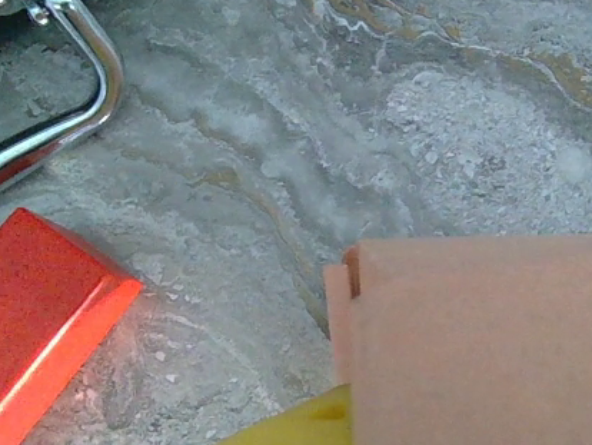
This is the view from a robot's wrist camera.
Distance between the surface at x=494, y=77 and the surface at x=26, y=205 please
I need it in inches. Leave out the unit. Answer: 6.0
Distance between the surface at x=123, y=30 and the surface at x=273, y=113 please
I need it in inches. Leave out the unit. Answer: 2.2
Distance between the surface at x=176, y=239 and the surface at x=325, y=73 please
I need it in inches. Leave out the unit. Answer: 2.8
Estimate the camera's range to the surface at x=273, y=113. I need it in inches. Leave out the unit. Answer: 7.1
